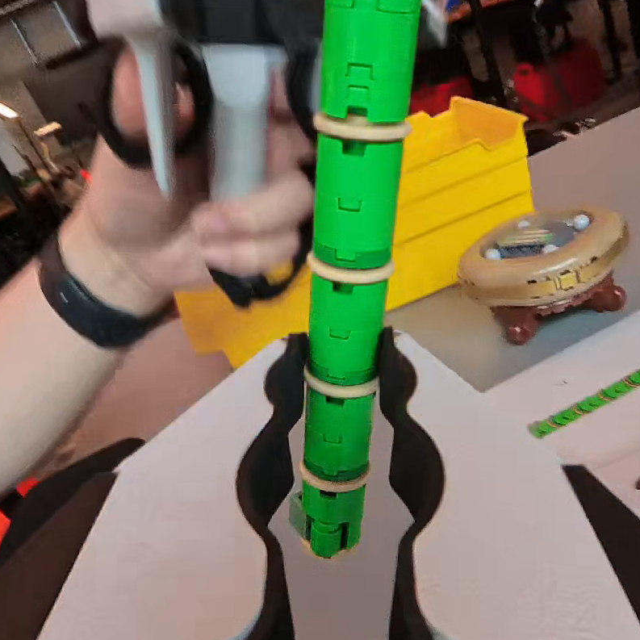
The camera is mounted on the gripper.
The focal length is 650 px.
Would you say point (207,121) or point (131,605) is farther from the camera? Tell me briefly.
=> Point (207,121) is farther.
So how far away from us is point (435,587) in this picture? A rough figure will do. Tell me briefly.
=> Roughly 3 inches.
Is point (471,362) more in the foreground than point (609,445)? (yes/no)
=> No
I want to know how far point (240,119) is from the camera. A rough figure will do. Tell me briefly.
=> It's roughly 11 inches from the lens.
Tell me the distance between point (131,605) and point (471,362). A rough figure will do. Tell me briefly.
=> Approximately 14 inches.
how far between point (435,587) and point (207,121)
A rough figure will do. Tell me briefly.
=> About 9 inches apart.
